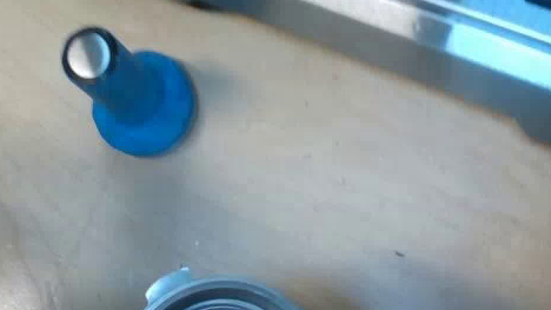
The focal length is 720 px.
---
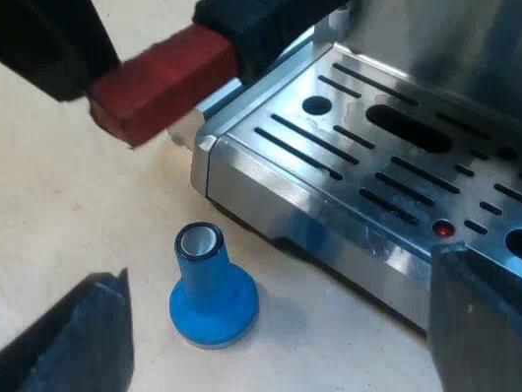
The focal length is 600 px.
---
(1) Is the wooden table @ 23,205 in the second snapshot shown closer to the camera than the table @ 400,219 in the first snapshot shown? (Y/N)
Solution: N
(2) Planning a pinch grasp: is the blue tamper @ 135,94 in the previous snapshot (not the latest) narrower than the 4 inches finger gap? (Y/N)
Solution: Y
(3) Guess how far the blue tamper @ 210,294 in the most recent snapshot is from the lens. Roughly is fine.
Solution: about 12 inches
